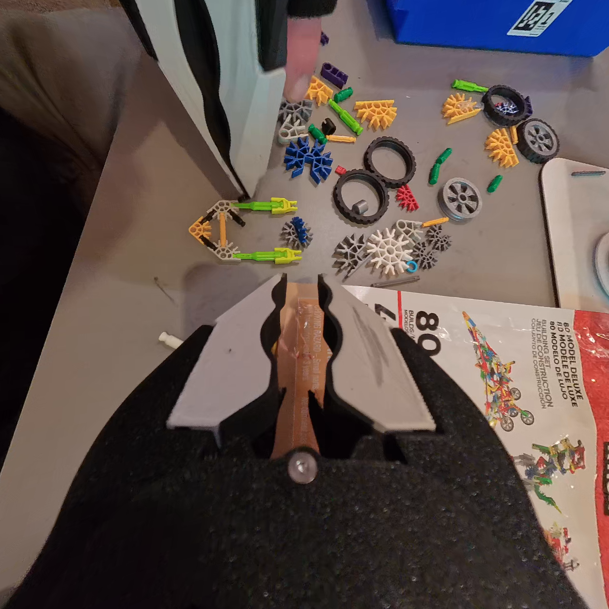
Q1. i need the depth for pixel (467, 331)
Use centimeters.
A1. Pixel (467, 331) sits about 19.2 centimeters away.

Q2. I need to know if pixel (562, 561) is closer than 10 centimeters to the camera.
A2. no

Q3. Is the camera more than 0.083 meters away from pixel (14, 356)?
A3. yes

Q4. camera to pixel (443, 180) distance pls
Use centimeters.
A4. Roughly 22.6 centimeters.

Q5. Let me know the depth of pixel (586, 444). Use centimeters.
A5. 19.3 centimeters.

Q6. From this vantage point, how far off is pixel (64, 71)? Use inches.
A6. 11.0 inches.

